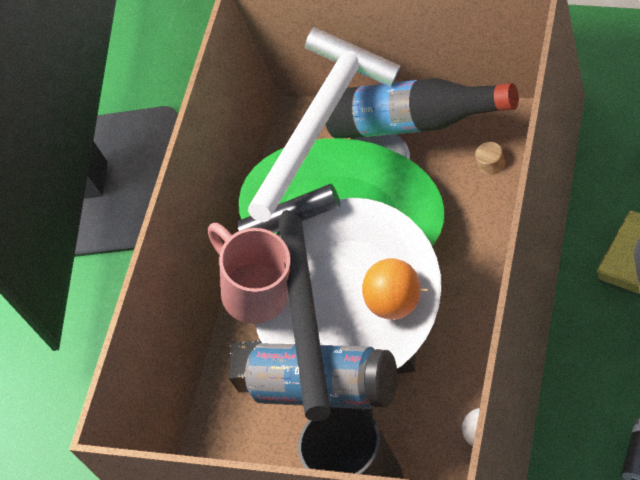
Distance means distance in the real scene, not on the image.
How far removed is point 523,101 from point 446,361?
0.359m

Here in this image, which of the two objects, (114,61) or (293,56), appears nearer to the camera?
(293,56)

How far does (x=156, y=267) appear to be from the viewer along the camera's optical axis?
58.59 inches

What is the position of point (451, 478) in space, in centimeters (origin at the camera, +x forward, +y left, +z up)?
(145.5, -13.8, -25.0)

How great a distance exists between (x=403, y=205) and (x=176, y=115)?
0.380 metres

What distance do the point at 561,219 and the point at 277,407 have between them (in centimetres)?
38.3

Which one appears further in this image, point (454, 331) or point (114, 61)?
point (114, 61)

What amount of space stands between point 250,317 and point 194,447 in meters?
0.198

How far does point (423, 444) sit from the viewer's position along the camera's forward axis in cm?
148.4

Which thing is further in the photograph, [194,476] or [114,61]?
[114,61]

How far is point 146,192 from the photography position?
5.798ft

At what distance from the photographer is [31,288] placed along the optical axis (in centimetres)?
154.0

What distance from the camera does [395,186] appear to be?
1626mm

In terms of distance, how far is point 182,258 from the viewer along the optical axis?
5.078 ft

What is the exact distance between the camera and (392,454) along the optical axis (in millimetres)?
1435

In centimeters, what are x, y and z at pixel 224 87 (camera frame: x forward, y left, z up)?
(163.5, 11.3, 18.0)

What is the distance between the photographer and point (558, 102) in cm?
151.0
